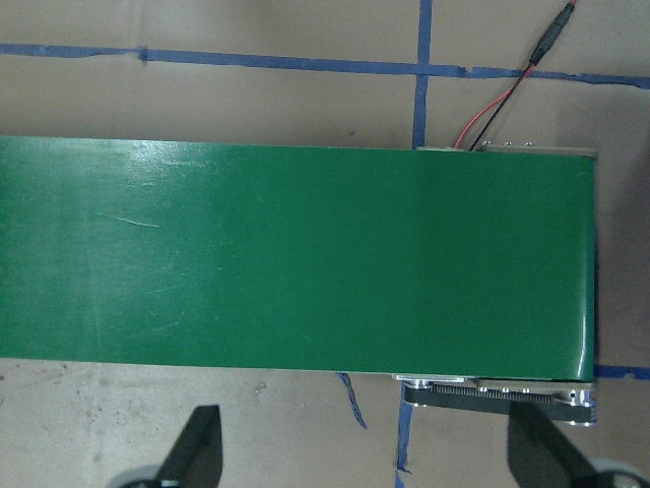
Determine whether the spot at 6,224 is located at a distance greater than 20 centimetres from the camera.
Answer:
Yes.
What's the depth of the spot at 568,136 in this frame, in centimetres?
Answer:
38.8 centimetres.
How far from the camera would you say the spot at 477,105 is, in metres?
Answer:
0.390 metres.
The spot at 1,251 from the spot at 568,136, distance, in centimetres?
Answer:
43.8 centimetres.
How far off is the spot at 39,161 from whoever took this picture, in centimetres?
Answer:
32.4 centimetres.
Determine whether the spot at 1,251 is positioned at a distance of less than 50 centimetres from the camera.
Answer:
Yes.
